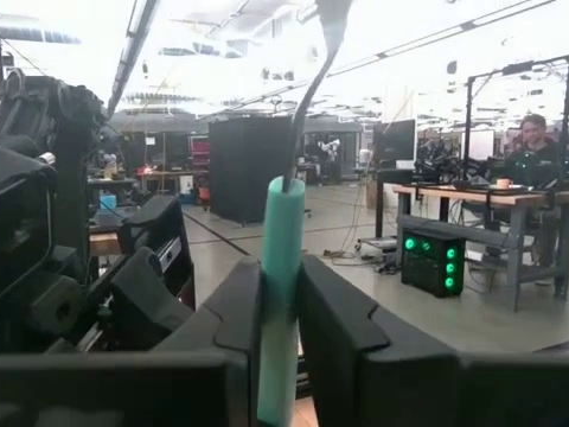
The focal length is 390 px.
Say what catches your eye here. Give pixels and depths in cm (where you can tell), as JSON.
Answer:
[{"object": "thin metal stem", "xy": [313, 83]}, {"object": "teal handle", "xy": [280, 298], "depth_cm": 9.7}, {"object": "teal-handled utensil", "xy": [282, 239], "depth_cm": 9.5}]

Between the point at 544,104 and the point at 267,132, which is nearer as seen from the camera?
the point at 544,104

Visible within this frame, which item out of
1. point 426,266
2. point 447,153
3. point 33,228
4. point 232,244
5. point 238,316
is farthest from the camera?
point 232,244

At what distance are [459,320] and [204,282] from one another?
2.020 metres

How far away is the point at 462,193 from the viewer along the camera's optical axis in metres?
3.281

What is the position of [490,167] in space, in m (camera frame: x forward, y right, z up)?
(3.596, 1.807, 0.406)

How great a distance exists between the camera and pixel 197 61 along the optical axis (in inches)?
203.84

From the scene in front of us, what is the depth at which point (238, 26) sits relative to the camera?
522.0 centimetres

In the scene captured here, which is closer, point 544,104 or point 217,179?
point 544,104

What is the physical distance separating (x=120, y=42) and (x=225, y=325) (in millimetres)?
5270

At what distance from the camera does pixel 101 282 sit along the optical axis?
0.531ft

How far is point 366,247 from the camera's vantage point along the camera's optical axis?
14.931 ft

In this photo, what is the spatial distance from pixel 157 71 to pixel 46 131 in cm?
533.2

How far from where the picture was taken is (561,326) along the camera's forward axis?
2.871 meters

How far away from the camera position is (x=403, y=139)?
163.48 inches

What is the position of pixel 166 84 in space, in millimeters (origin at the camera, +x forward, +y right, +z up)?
(5140, -1621, 1764)

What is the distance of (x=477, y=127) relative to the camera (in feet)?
12.943

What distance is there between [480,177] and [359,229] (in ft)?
5.758
